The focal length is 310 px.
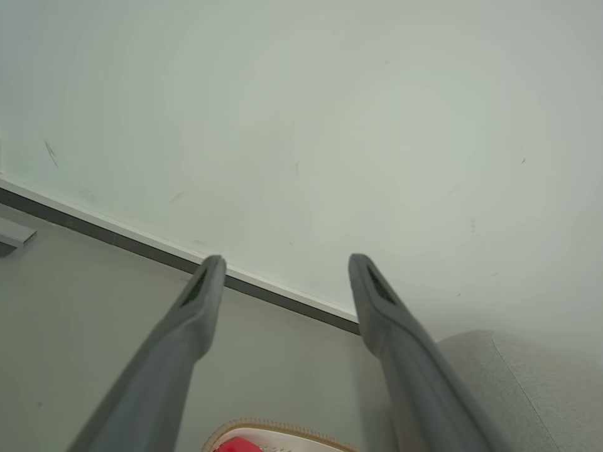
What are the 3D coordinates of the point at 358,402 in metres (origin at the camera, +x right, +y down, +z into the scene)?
(0.137, 0.423, 0.720)

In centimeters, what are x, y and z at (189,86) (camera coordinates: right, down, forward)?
(-20.4, -25.4, 55.1)

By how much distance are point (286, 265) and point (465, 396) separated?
2.364 feet

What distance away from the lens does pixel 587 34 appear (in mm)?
535

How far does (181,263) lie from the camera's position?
0.752 metres

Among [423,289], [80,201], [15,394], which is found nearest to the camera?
[15,394]

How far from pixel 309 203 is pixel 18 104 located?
61.2cm

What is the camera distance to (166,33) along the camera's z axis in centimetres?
50.7

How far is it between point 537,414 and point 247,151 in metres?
0.659

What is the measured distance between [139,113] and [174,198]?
182 mm

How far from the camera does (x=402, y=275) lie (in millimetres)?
803

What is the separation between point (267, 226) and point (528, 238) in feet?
2.047

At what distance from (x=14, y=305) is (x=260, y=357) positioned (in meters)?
0.489

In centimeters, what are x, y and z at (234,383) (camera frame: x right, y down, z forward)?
(-13.6, 32.3, 60.2)

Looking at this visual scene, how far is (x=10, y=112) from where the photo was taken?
0.551 m

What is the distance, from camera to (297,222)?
2.323ft

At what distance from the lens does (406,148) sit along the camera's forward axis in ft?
2.061

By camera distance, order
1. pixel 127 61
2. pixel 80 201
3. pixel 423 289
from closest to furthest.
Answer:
pixel 127 61 < pixel 80 201 < pixel 423 289

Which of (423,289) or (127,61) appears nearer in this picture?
(127,61)

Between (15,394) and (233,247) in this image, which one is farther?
(233,247)

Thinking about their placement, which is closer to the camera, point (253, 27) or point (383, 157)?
point (253, 27)

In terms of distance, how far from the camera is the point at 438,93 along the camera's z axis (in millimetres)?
579

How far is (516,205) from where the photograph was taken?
2.312 feet
